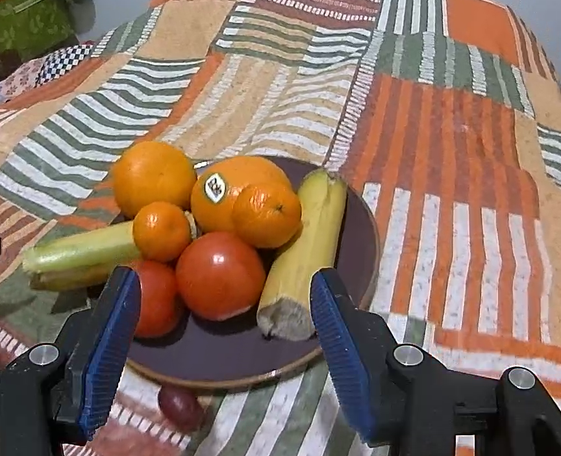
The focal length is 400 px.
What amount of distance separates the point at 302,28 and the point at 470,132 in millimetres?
272

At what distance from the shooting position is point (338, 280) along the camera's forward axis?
0.379ft

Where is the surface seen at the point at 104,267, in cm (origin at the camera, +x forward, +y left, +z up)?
(22.7, 10.6, -2.6)

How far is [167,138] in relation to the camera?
37.1cm

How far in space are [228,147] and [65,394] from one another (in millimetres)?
327

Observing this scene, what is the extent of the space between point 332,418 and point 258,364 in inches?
1.92

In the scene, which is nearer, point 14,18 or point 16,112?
point 16,112

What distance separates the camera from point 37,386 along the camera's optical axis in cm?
6.4

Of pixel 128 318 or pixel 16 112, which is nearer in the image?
pixel 128 318

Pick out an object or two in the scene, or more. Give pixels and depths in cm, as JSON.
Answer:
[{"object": "plate", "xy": [358, 245], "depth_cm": 25.1}]

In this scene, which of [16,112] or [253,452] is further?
[16,112]

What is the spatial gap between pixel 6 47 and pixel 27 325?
1397mm

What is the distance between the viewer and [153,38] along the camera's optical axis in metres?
0.514

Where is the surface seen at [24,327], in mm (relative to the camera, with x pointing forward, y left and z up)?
(225, 168, -73)

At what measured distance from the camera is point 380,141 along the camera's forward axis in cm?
35.5

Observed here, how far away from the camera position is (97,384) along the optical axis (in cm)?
7.3

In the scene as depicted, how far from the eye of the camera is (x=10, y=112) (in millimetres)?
379

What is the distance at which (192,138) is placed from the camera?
377 millimetres
